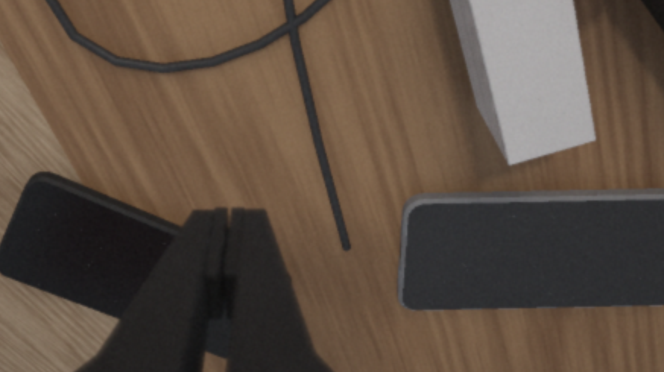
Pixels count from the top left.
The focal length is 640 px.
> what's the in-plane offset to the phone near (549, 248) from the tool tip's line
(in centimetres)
Right 14 cm, then down 15 cm
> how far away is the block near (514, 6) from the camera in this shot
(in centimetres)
23 cm
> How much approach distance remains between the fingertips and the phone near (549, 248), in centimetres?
17 cm
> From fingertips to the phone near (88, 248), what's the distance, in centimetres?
24 cm
